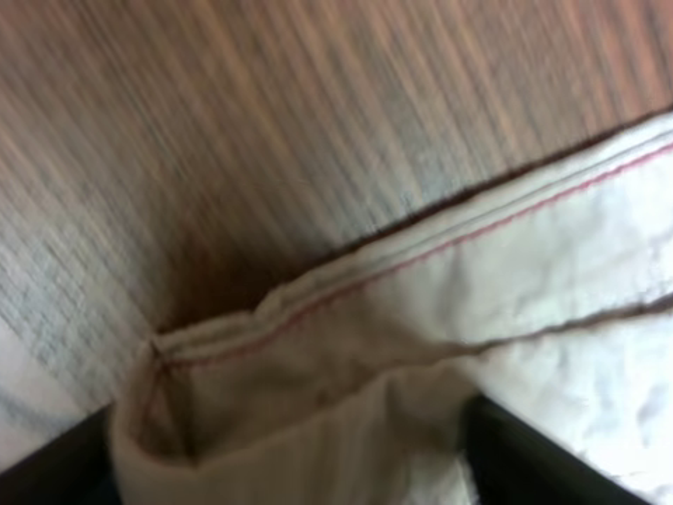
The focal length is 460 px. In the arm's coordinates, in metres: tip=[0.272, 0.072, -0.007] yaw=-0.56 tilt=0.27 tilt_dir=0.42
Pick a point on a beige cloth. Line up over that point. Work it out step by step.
Beige cloth: at (289, 406)
Going straight down, the gripper lands at: (308, 415)
Gap right in the image ≈ -0.004 m
Gap up in the image ≈ 0.003 m
Image right, in the arm's axes = (cos(yaw), sin(yaw)) = (cos(-0.56), sin(-0.56)) = (0.847, -0.531)
Image up, in the arm's axes = (-sin(yaw), cos(yaw)) = (0.531, 0.847)
Move = gap right × image right + gap up × image up = -0.004 × (0.847, -0.531) + 0.003 × (0.531, 0.847) = (-0.002, 0.005) m
New position = tip + move = (0.272, 0.072) + (-0.002, 0.005) = (0.270, 0.077) m
Distance to move = √((-0.002)² + 0.005²) = 0.005 m
Lined up before moving (within 0.02 m)? 0.005 < 0.02, so yes
